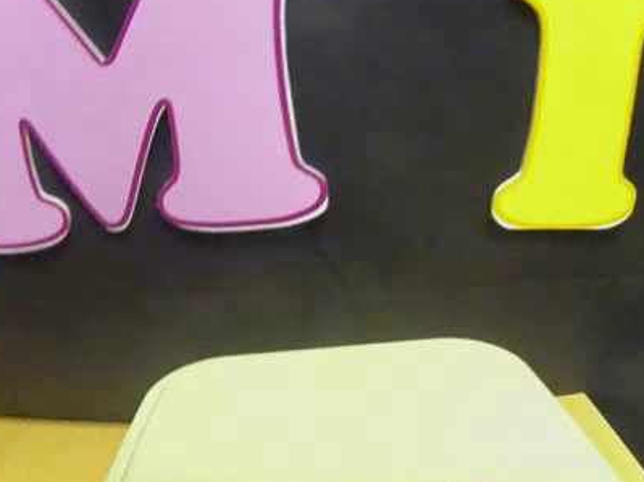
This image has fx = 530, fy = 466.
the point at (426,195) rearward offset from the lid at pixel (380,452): 259 mm.
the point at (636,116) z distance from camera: 416 mm.
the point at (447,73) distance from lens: 403 mm.
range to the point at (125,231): 457 mm.
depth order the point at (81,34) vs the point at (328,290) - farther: The point at (328,290).
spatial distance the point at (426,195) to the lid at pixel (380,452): 304 mm.
